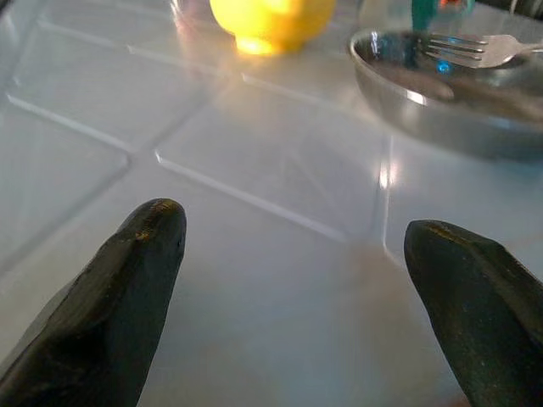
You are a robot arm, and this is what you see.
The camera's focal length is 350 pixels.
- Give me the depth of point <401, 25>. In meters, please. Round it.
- about 0.33 m
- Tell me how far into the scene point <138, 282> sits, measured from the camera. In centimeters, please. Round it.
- about 7 cm
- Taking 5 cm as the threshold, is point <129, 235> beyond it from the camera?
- yes
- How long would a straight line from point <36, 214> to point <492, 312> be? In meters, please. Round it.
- about 0.15 m
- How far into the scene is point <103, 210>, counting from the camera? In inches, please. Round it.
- about 5 in
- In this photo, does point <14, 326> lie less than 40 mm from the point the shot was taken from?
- no
